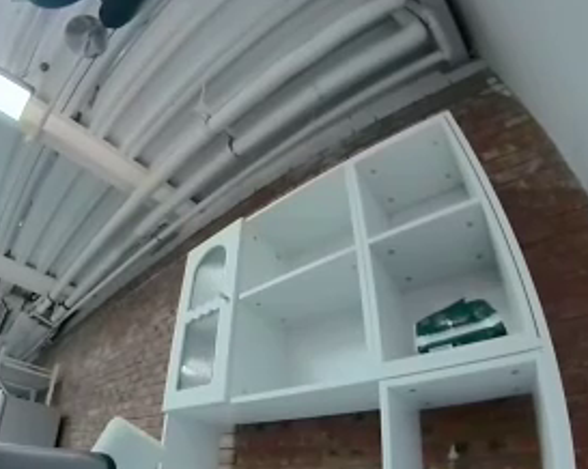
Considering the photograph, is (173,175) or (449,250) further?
(173,175)

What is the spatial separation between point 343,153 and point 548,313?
1.171m

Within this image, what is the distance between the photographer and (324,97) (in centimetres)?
155.3

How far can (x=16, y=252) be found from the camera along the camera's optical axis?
2826mm

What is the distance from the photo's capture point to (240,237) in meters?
1.142

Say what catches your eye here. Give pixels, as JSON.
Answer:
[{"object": "cylinder", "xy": [115, 448]}]

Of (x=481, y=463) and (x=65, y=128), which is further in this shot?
(x=65, y=128)

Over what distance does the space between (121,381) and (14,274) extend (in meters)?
2.229

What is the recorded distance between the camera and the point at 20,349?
3850 millimetres

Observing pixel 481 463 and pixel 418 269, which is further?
pixel 418 269

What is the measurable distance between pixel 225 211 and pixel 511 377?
1858 mm

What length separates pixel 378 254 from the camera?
2.678ft

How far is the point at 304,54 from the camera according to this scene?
1.402 meters

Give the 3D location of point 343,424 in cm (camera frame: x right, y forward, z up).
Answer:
(16.7, 86.0, -55.8)

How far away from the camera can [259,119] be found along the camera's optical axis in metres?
1.727

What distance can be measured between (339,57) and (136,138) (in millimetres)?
1365

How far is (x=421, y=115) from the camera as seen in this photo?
4.948 feet

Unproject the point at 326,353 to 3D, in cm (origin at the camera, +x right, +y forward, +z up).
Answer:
(10.8, 96.9, -36.5)
